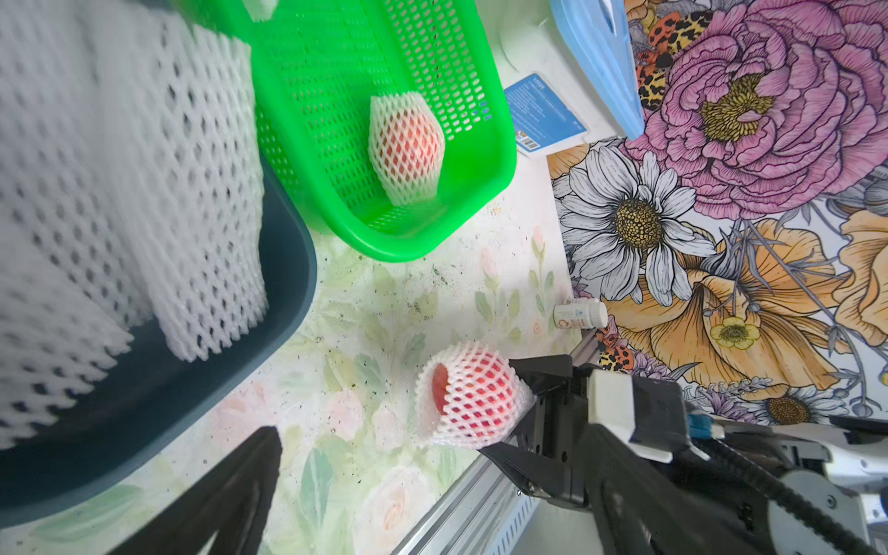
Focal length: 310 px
Quick one: lateral offset from the jaws to the dark blue bin near column 155, row 394? For the dark blue bin near column 155, row 394: 15.7 cm left.
Is the green basket near column 337, row 52 at a distance of less than 20 cm from the tips of the gripper fingers? Yes or no? No.
